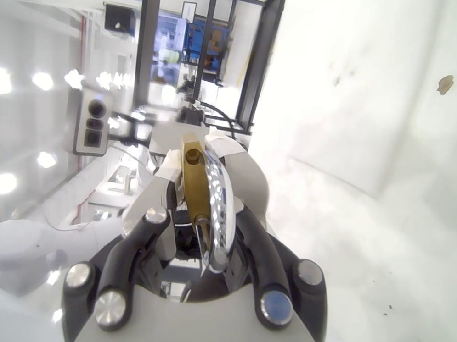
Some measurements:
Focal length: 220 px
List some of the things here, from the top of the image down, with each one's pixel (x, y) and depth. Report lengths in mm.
1. black box: [120, 19]; 3771 mm
2. brown crumb: [446, 82]; 152 mm

